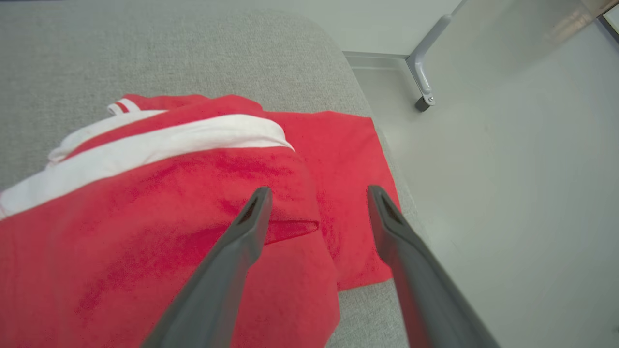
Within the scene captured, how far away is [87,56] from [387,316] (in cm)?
33.1

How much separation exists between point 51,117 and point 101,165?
0.292 ft

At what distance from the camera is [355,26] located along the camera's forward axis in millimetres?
671

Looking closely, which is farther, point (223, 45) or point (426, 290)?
point (223, 45)

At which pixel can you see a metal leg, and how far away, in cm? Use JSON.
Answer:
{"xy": [420, 74], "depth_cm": 83.5}

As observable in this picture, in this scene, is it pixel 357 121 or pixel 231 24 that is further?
pixel 231 24

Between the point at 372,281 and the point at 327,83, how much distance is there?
211mm

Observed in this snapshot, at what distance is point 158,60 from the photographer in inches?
8.23

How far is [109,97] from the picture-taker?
0.591ft

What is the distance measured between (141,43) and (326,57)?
0.642ft

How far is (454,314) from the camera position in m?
0.054

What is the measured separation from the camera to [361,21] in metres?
0.658

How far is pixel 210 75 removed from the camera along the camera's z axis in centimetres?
22.2

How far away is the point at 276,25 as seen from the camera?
11.54 inches

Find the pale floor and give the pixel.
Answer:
(507, 218)

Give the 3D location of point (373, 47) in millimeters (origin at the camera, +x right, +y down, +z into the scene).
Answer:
(212, -408, 771)

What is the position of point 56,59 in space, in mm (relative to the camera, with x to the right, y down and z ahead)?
(-201, -91, 179)

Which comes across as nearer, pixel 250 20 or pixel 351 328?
pixel 351 328

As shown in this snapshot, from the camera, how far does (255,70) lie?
244mm
